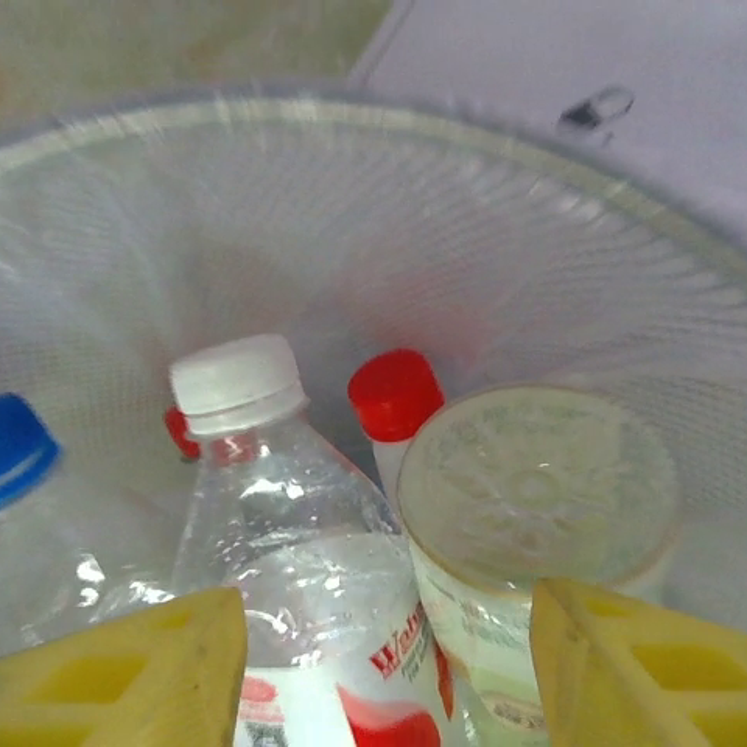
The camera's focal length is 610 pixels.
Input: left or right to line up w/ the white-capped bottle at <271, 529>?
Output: left
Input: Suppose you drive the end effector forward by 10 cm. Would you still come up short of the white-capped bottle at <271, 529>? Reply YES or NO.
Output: NO
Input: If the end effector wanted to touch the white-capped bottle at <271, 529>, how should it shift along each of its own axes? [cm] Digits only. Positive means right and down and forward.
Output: (-2.8, 2.7, 5.2)
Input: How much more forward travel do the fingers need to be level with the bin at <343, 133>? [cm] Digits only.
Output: 4.4
